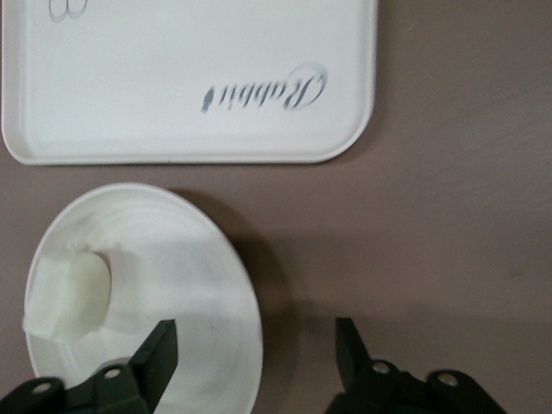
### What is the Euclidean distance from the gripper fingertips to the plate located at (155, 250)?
Measured at the fingertips, my distance to the plate is 12 cm.

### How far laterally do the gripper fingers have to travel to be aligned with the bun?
For the fingers to line up with the bun, the hand should shift 13 cm to the left.

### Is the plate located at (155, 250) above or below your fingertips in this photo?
The plate located at (155, 250) appears above the fingertips in the photo.

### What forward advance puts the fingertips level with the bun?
Along the gripper's pointing direction, the bun lies ahead of the fingertips by 7 cm.

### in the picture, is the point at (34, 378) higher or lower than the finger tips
The point at (34, 378) is lower in the picture.

